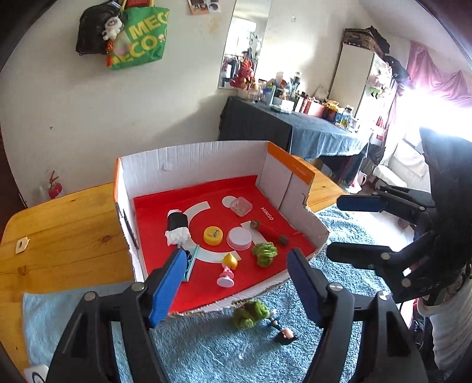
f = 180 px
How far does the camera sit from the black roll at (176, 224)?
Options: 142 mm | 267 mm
267 mm
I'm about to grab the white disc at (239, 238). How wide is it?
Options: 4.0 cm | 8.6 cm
4.0 cm
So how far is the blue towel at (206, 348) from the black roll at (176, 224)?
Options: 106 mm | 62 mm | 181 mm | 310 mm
181 mm
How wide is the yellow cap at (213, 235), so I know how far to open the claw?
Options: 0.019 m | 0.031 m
0.031 m
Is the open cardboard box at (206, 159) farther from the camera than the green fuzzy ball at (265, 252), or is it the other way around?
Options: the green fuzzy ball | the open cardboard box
the open cardboard box
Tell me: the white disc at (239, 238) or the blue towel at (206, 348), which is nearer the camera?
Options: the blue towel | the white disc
the blue towel
